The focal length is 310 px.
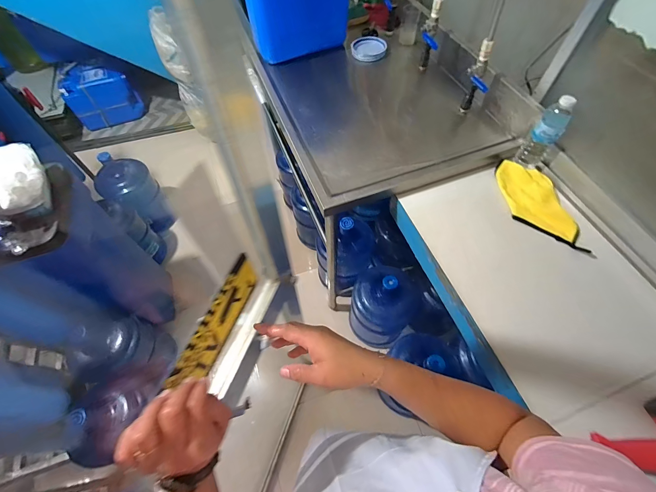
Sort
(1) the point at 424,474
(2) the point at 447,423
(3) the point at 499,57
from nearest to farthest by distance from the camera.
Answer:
(1) the point at 424,474 < (2) the point at 447,423 < (3) the point at 499,57

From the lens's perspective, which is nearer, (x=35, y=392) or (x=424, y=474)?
(x=424, y=474)

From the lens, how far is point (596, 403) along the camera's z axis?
1.920 ft

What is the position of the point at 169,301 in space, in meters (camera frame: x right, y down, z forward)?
(-0.684, 0.241, 1.324)

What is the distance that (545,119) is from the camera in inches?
30.77

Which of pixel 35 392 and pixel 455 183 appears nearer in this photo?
pixel 455 183

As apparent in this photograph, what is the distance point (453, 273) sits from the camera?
0.724 m

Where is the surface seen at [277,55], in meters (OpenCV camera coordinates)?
(-0.172, -0.649, 1.049)

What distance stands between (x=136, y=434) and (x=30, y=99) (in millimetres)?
1551

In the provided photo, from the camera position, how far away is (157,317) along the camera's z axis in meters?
1.266

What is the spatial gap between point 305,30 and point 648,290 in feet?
3.869

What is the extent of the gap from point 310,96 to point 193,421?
975 mm

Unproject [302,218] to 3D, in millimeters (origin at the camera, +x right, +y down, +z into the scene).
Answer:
(-126, -136, 1508)

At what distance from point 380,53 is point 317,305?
1.120 meters

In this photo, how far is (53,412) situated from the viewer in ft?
4.062

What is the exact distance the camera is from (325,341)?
0.374 metres

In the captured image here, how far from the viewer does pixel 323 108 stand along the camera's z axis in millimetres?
968

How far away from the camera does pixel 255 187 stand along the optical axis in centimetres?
33.8

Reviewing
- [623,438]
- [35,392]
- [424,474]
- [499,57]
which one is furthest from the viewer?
[35,392]

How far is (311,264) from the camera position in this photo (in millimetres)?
1929

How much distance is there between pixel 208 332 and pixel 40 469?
1.533 m

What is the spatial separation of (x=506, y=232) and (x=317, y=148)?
1.824ft

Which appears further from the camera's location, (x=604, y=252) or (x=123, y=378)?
(x=123, y=378)
